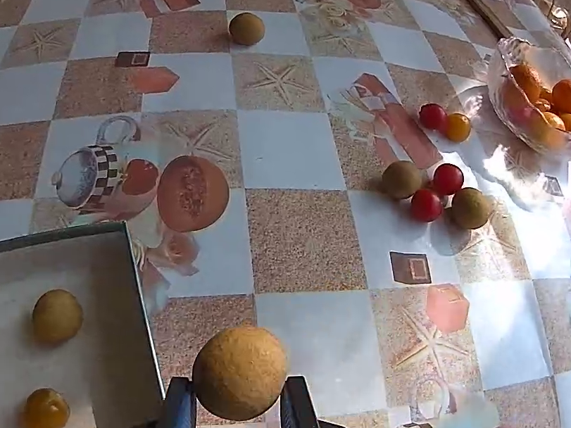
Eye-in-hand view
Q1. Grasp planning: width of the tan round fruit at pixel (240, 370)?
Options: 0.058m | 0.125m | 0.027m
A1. 0.027m

